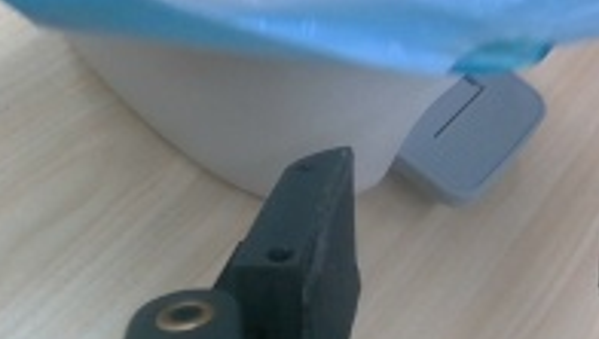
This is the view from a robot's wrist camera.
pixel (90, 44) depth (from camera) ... 11 inches
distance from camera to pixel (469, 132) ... 10 inches
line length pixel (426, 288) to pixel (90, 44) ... 6 inches
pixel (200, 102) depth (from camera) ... 10 inches
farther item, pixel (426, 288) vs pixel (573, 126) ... pixel (573, 126)
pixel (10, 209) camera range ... 10 inches
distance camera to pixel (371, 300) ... 10 inches
